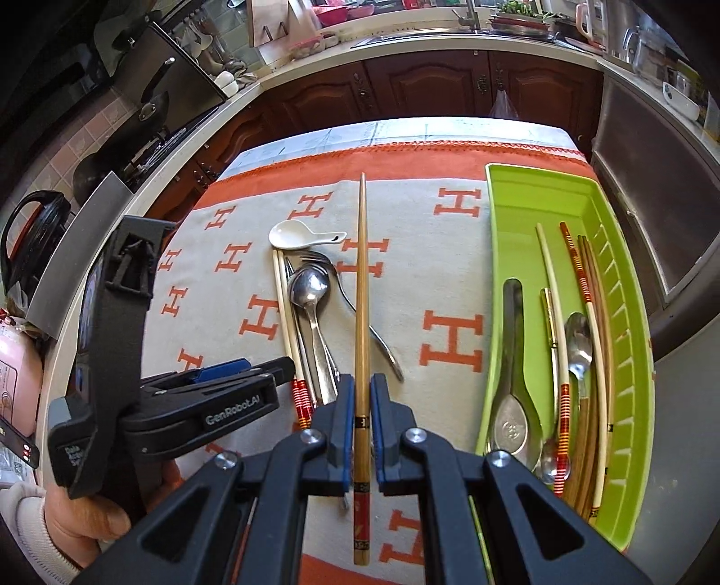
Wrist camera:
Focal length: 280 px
Camera-to-green tray range (m)?
0.204
